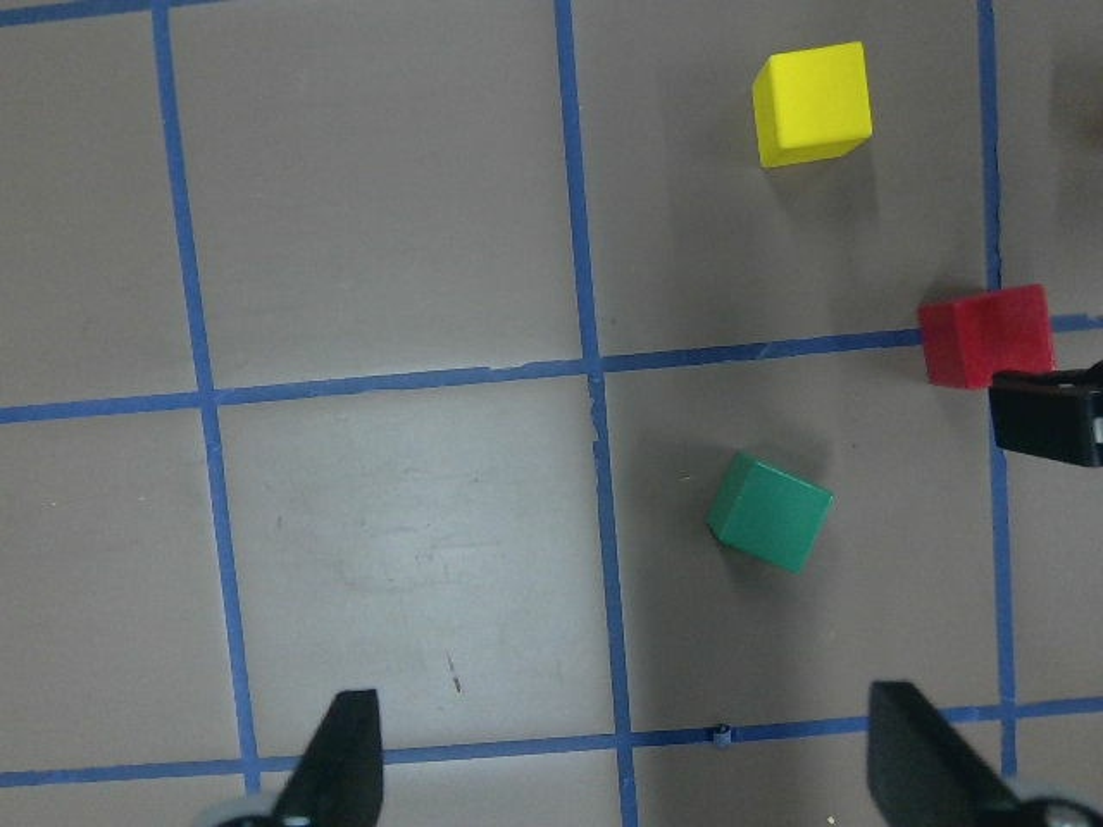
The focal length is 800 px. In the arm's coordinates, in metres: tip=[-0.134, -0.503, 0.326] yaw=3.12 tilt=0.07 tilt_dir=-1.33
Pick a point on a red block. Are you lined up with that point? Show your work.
Red block: pixel (986, 335)
Going straight down, the gripper lands at: (591, 486)
Gap right in the picture ≈ 0.212 m
Gap up in the picture ≈ 0.087 m
Picture right, in the arm's axes = (cos(yaw), sin(yaw)) = (cos(3.12), sin(3.12)) = (-1.000, 0.022)
Picture up, in the arm's axes = (-sin(yaw), cos(yaw)) = (-0.022, -1.000)
Move = gap right × picture right + gap up × picture up = 0.212 × (-1.000, 0.022) + 0.087 × (-0.022, -1.000) = (-0.214, -0.082) m
Target = tip + move = (-0.134, -0.503) + (-0.214, -0.082) = (-0.348, -0.585) m
Distance to move = √((-0.214)² + (-0.082)²) = 0.229 m
Lined up (within 0.02 m)? 0.229 ≥ 0.02, so no
